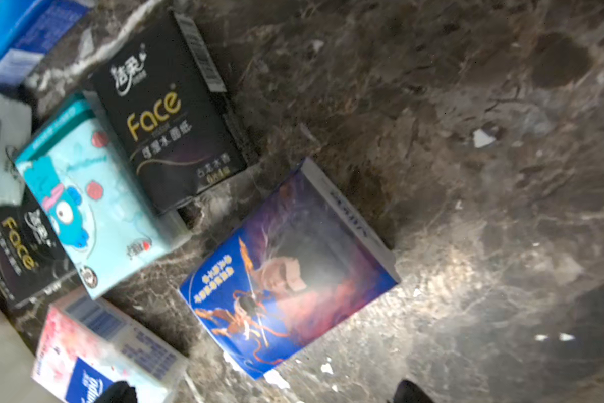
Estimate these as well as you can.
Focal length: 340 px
(1) To put the blue pocket tissue pack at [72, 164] at the image centre by sliding the object itself, should it move right or left?
Solution: right
(2) Facing the lens head-on, would the blue pocket tissue pack be off to your left or right?
Solution: right
